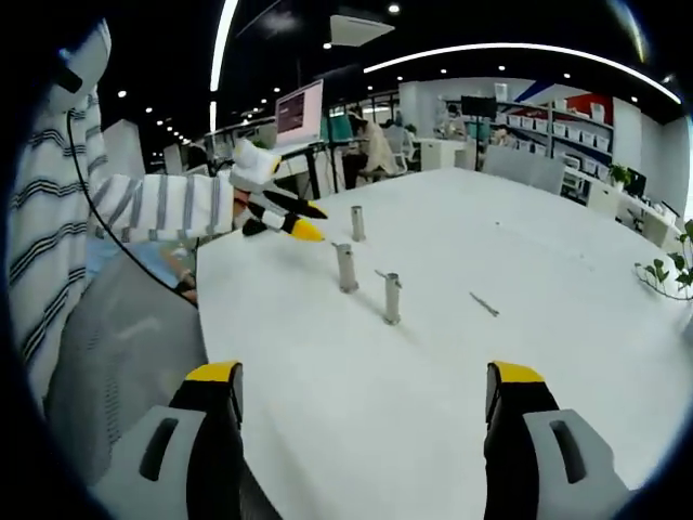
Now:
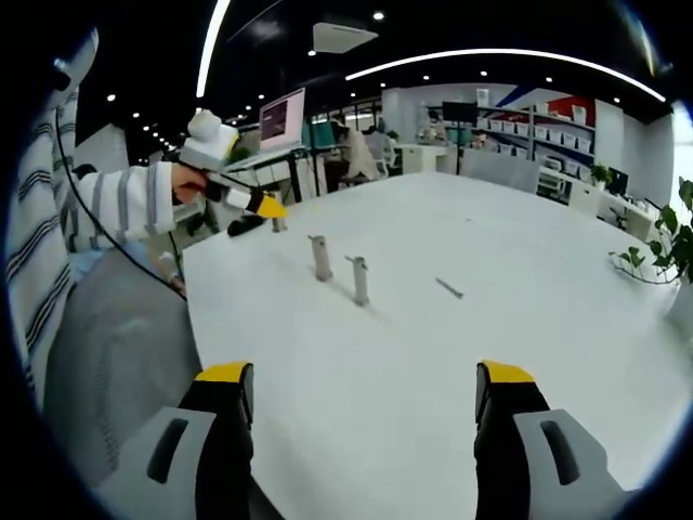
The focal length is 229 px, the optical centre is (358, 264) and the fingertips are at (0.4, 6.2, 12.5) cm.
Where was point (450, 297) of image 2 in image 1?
[486, 316]
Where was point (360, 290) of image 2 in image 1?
[391, 308]
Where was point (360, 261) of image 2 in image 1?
[393, 278]
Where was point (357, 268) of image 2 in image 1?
[390, 285]
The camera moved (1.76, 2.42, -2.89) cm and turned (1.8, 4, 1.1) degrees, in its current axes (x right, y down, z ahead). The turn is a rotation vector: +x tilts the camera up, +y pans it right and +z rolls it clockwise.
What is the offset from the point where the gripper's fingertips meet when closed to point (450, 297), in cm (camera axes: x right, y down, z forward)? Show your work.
Match in image 1: (486, 316)
Lens distortion: too large to triangulate
Depth ≈ 28.3 cm
Right of the camera ≈ 12.1 cm
Down from the camera ≈ 4.4 cm
From the fingertips = (right, down, depth) - fingertips = (12.1, 4.4, 28.3) - (0.4, 6.2, 12.5) = (11.7, -1.8, 15.8) cm
Between the fingers? no
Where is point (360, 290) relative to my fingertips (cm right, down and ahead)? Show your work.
Match in image 1: (391, 308)
Lens distortion: small
With the camera's turn undone = (391, 308) rotated by (-1.8, -4, -1.1) degrees = (376, 315)
Parallax in y = 315 - 290 = 25 px
Pixels from centre = 315 - 264 = 51 px
Depth = (focal length · move down - pixels from centre · move ahead) / parallax = (229 · 2.42 - 51 · (-2.89)) / 25 = (554.18 - (-147.39)) / 25 = 701.57 / 25 = 28.1 cm
Right of the camera = (x - centre x) · depth / focal length = (360 - 358) · 28.1 / 229 = 0.2 cm
Down from the camera = (y - centre y) · depth / focal length = (290 - 264) · 28.1 / 229 = 3.2 cm
From the fingertips = (right, down, depth) - fingertips = (0.2, 3.2, 28.1) - (0.4, 6.2, 12.5) = (-0.2, -3.0, 15.6) cm
Between the fingers? no
